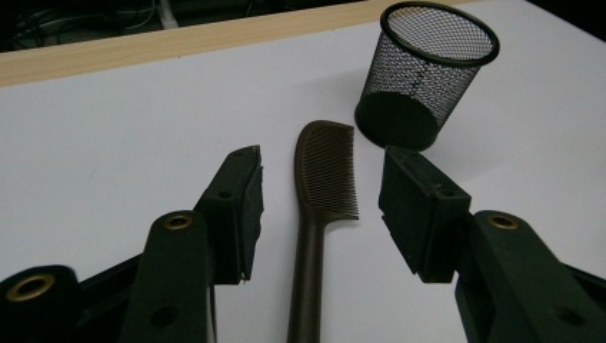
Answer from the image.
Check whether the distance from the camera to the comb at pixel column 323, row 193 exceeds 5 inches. Yes.
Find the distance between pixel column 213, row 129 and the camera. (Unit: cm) Approximately 28.1 centimetres.
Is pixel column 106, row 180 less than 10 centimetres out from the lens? No.
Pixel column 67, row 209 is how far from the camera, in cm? Approximately 21.7 centimetres.
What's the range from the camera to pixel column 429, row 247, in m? Approximately 0.082 metres.
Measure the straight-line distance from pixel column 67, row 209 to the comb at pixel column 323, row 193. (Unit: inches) Approximately 7.2 inches.
